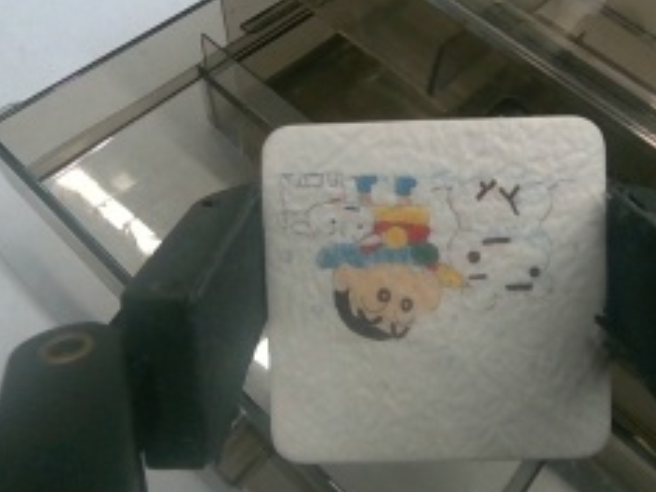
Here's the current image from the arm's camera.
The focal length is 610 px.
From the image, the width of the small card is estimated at 48 millimeters.
